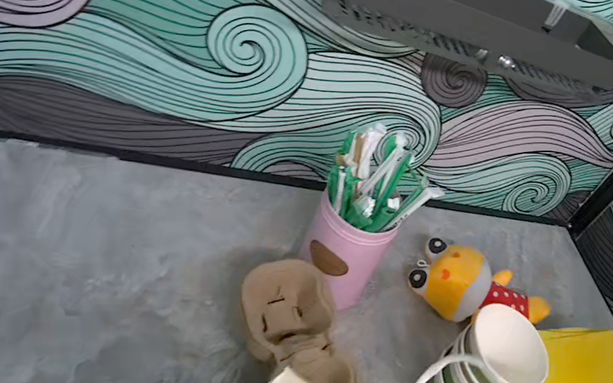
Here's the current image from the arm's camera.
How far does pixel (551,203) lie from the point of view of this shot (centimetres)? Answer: approx. 94.7 cm
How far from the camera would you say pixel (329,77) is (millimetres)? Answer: approx. 717 mm
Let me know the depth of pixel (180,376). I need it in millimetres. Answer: approx. 552 mm
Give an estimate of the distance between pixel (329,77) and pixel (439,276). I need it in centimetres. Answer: approx. 32.4 cm
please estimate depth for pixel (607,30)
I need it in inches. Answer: approx. 24.4 in
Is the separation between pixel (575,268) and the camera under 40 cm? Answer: no
